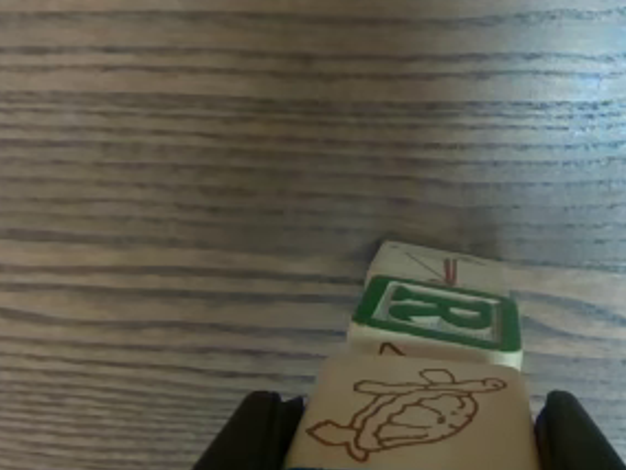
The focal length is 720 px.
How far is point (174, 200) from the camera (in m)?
0.18
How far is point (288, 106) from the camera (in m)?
0.18
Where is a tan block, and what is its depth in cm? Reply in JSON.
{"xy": [411, 416], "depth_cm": 8.8}
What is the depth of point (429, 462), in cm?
8.0
